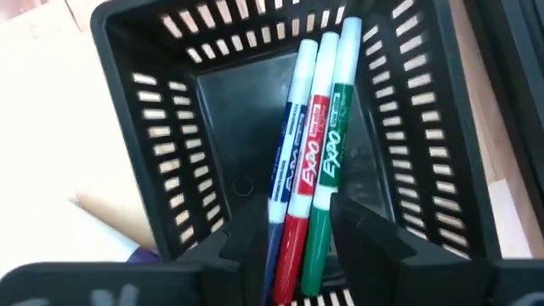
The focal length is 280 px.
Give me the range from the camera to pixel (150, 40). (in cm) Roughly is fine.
10 centimetres
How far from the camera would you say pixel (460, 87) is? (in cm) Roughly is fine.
9 centimetres
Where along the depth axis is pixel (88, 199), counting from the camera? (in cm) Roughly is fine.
15 centimetres
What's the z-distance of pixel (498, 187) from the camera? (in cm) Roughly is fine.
14 centimetres
